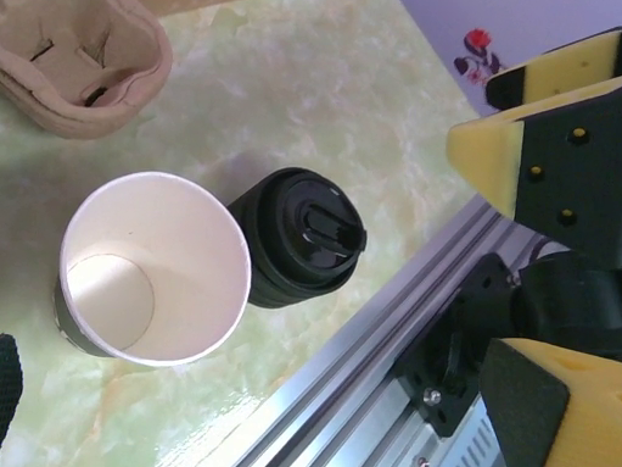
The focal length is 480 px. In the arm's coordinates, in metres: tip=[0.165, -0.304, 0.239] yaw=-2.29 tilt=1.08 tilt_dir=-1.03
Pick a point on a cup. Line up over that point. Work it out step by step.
Cup: pixel (152, 285)
Spot straight below the gripper: (57, 394)
Gap right in the image ≈ 0.048 m
Gap up in the image ≈ 0.068 m
Image right, in the arm's axes = (cos(yaw), sin(yaw)) = (cos(-2.29), sin(-2.29)) = (-0.659, -0.752)
Image up, in the arm's axes = (-sin(yaw), cos(yaw)) = (0.752, -0.659)
Move = gap right · image right + gap up · image up = 0.048 · (-0.659, -0.752) + 0.068 · (0.752, -0.659) = (0.020, -0.081) m
Target = tip + move = (0.165, -0.304) + (0.020, -0.081) = (0.185, -0.385) m
Distance to move = √(0.020² + (-0.081)²) = 0.083 m
Lined up to begin with (within 0.02 m)? 0.083 ≥ 0.02, so no
